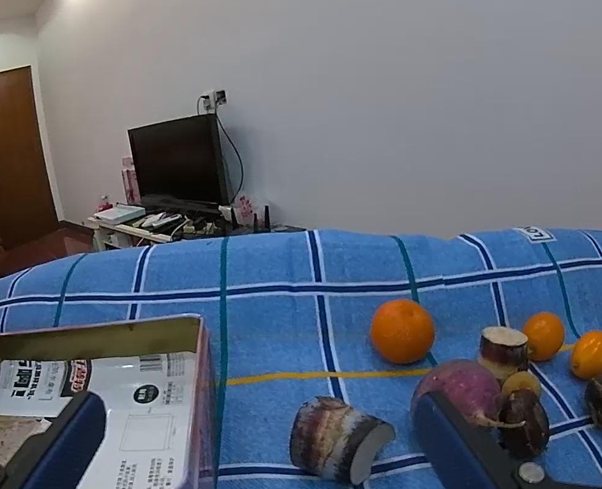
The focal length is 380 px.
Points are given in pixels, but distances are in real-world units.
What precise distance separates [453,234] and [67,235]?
3.816 meters

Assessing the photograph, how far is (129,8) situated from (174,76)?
738mm

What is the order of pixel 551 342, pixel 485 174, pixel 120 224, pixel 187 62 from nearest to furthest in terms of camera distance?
pixel 551 342
pixel 485 174
pixel 187 62
pixel 120 224

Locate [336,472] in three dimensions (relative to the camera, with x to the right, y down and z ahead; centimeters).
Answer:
(2.0, 10.9, 15.5)

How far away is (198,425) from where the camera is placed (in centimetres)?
16.1

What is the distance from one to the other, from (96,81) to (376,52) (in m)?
2.268

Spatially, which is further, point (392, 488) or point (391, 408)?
point (391, 408)

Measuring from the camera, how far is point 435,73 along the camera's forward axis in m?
1.108

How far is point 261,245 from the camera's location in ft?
1.073

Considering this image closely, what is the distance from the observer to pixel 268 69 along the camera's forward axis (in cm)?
149.7

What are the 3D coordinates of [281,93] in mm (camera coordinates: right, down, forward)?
(-71, -647, 1500)

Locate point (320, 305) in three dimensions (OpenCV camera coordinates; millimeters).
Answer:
(16, 48, 295)

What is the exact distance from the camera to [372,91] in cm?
126.8

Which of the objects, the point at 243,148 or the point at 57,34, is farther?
the point at 57,34

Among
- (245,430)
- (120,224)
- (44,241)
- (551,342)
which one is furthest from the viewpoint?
(44,241)

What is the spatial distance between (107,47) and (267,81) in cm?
157.7

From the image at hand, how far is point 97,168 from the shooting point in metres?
2.770

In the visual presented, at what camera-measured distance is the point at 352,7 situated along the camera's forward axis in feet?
3.883

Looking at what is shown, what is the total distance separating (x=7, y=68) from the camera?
2921mm

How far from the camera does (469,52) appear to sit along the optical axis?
1.011 meters

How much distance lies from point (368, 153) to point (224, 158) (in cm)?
78.6

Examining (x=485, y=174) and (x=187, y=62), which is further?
(x=187, y=62)

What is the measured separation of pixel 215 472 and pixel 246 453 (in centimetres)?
2.3
